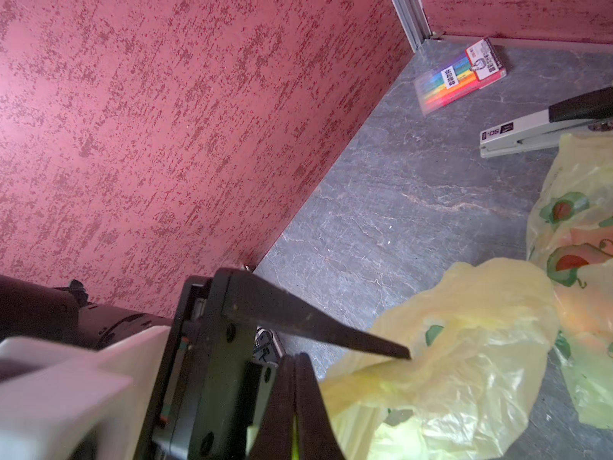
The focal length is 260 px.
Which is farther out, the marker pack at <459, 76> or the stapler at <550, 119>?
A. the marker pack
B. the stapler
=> A
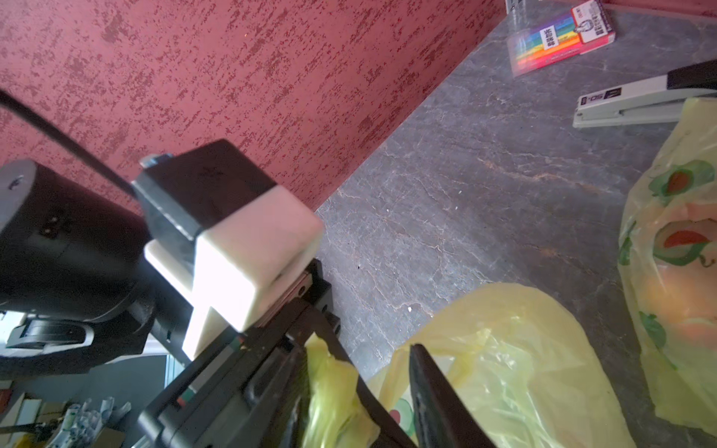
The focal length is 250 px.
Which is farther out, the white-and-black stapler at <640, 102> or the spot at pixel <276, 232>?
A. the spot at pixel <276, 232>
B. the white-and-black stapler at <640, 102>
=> B
